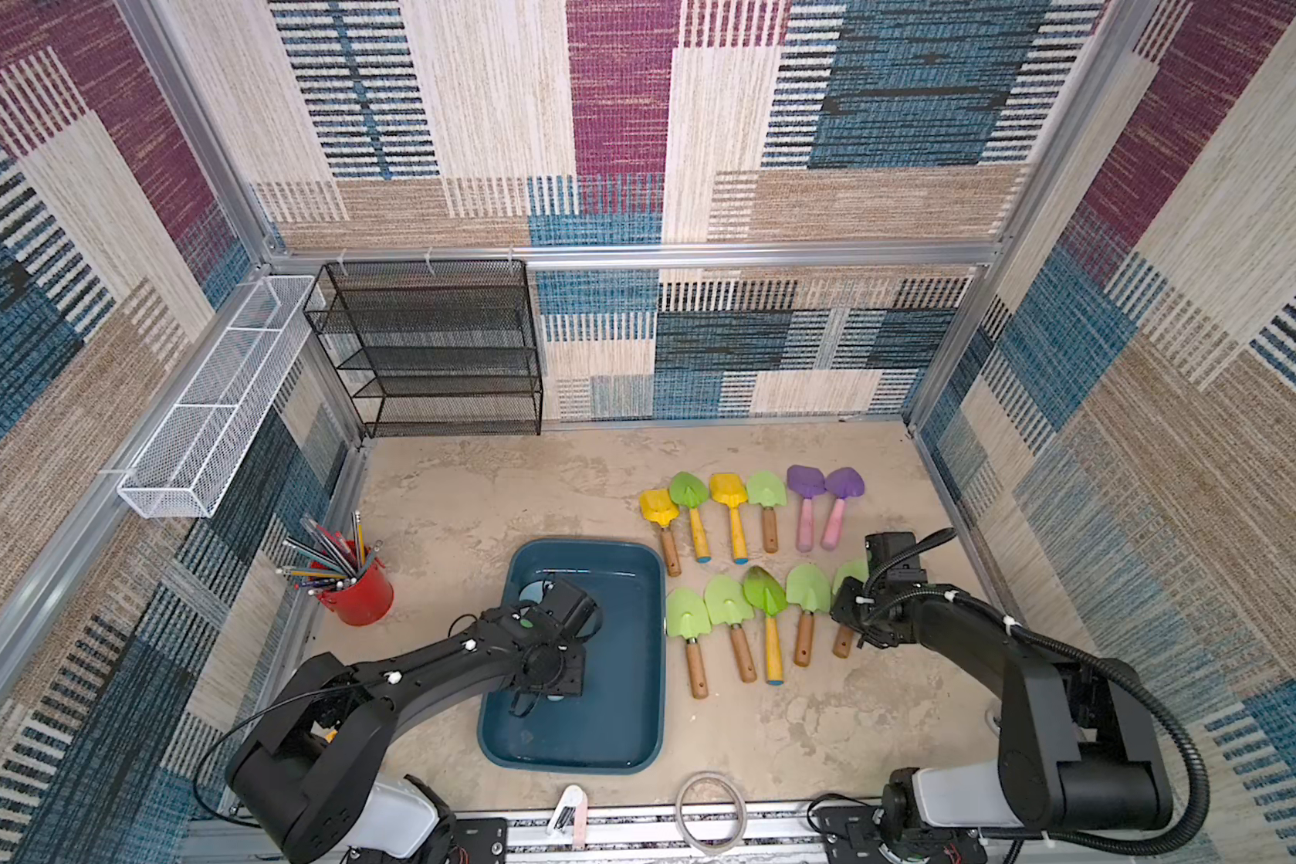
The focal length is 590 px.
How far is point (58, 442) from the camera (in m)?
0.600
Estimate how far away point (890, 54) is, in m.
0.756
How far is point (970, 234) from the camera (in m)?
0.959
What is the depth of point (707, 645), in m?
0.924
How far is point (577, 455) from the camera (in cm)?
118.4
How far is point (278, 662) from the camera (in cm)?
96.8
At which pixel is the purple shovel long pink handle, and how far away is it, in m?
(807, 482), 1.112 m
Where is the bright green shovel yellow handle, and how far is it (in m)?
(762, 589), 0.962 m
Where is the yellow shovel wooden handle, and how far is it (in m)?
(658, 506), 1.072 m
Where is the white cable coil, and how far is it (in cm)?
(711, 851), 74.1 cm
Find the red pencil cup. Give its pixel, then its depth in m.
(366, 602), 0.954 m
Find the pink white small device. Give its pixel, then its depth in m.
(569, 817), 0.763 m
